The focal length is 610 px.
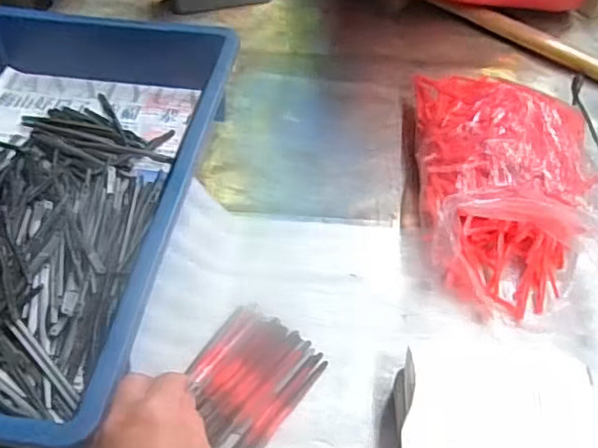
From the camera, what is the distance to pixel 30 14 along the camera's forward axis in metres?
0.634

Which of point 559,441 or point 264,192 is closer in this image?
point 559,441

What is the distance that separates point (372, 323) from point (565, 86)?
15.47 inches

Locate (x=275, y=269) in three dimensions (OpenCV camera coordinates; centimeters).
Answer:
(-2.0, 3.8, 51.4)

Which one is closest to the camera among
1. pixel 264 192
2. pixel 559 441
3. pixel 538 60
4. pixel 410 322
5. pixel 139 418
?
pixel 139 418

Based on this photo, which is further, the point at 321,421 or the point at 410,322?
the point at 410,322

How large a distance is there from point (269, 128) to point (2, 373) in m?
0.348

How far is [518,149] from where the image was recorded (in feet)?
1.670

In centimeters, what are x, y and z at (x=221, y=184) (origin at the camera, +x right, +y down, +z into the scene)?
(-7.4, -3.8, 57.4)

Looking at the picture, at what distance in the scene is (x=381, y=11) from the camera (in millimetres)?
773

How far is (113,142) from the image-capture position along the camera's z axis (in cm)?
58.7

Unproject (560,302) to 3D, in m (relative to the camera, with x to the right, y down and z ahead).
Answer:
(0.207, 0.062, 0.489)

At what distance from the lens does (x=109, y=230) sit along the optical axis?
0.478 m

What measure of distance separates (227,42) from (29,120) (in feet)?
0.719

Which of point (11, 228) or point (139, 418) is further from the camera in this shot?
point (11, 228)

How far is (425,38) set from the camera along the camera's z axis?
2.440 feet

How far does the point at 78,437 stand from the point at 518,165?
38.2cm

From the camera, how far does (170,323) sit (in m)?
0.456

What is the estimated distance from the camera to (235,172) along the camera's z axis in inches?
23.12

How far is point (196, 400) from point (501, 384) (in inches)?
8.78

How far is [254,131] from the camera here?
62.6 centimetres

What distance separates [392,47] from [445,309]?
371 mm

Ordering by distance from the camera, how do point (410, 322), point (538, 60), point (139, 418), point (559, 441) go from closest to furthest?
point (139, 418) < point (559, 441) < point (410, 322) < point (538, 60)
